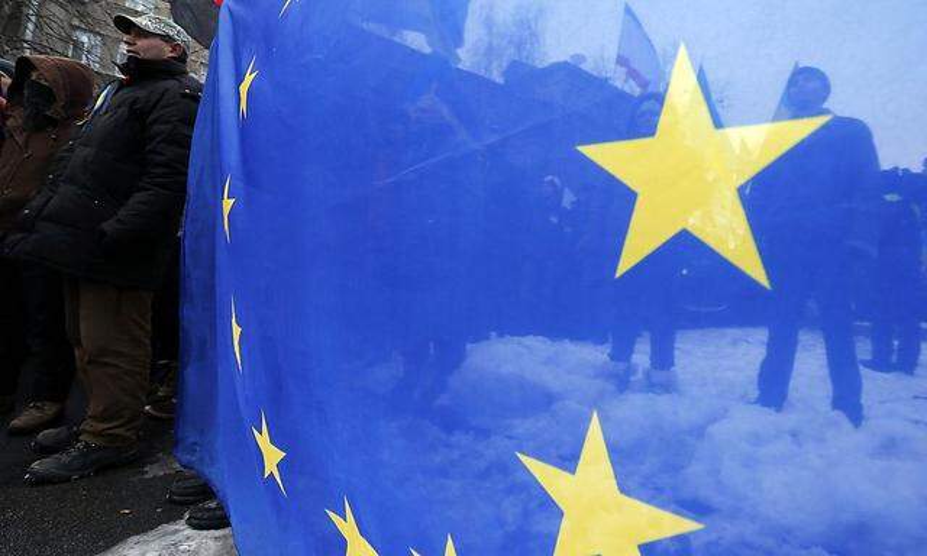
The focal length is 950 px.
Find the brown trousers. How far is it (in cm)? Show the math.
Location: (110, 356)
Opposite edges: (103, 284), (118, 445)
Apparent span = √((118 − 103)² + (445 − 284)²) = 162 px
Actual span ≈ 49.2 cm
Depth = focal length × actual span ÷ apparent span = 950 × 49.2 ÷ 162 = 288.5 cm
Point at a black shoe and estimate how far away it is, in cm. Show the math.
Location: (78, 462)
Opposite edges: (25, 477), (138, 449)
Apparent span = √((138 − 25)² + (477 − 449)²) = 116 px
Actual span ≈ 35.4 cm
Depth = focal length × actual span ÷ apparent span = 950 × 35.4 ÷ 116 = 289.9 cm
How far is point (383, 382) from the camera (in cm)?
163.2
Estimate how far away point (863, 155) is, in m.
1.188
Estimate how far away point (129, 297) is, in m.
2.905
